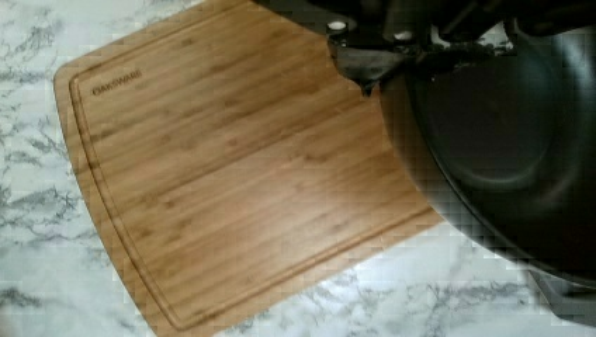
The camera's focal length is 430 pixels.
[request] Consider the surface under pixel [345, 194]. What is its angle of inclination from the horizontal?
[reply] 2 deg
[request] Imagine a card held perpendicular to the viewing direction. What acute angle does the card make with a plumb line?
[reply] 83 deg
